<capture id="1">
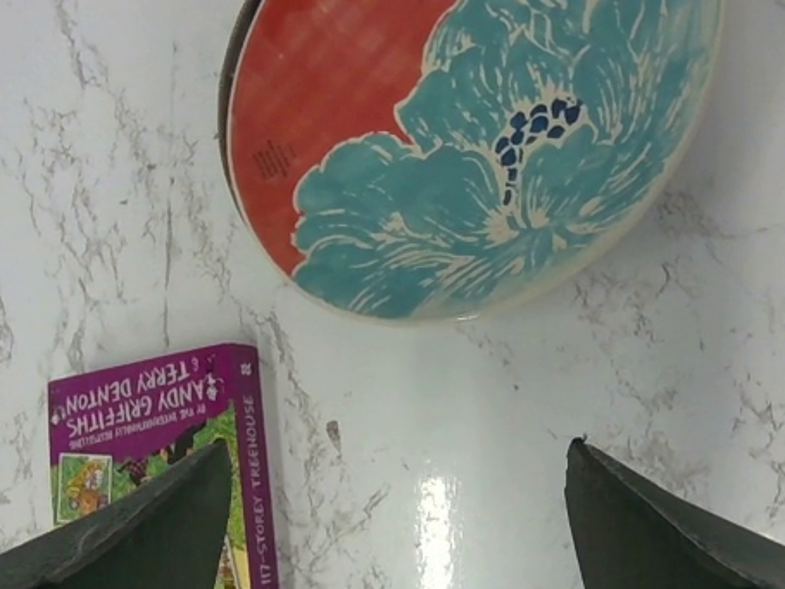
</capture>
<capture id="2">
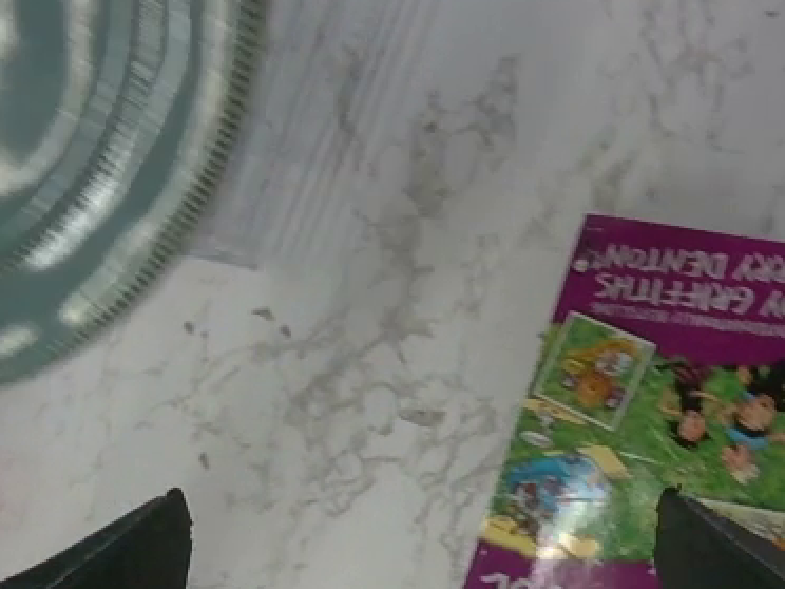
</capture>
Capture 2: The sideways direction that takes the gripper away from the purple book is left.
